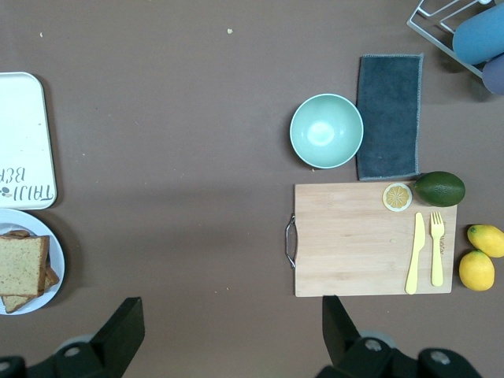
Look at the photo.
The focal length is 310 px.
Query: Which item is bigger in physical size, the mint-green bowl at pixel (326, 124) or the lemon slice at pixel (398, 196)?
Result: the mint-green bowl
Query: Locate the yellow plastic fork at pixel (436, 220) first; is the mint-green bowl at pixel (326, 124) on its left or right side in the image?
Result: left
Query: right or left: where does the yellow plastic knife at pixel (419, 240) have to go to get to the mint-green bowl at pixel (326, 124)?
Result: left
